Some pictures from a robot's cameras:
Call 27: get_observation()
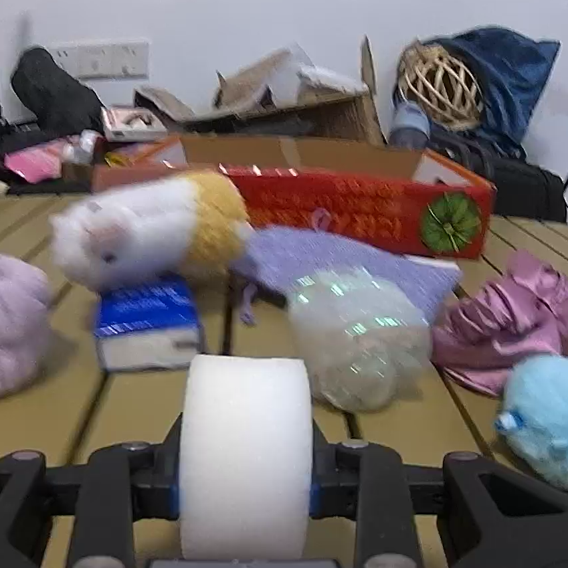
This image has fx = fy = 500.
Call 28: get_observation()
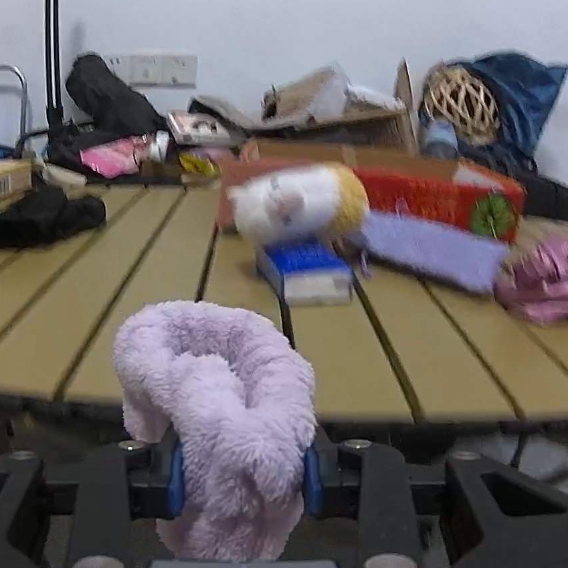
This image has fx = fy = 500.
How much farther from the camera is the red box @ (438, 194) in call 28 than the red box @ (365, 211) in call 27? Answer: 3.8 inches
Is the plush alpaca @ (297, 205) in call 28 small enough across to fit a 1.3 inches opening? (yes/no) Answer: No
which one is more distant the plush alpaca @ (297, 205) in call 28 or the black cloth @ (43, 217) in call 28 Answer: The black cloth
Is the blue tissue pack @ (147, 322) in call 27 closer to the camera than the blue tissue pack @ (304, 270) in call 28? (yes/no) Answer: Yes
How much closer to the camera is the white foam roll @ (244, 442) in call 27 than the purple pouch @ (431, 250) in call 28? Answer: 11.7 inches
